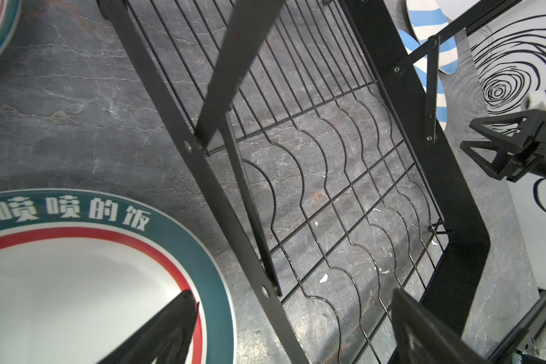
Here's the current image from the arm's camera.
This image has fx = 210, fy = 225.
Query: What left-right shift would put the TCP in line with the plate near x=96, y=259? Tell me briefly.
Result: Estimate: 12.7 centimetres to the left.
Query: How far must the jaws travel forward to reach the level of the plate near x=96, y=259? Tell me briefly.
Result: About 3.5 centimetres along the axis.
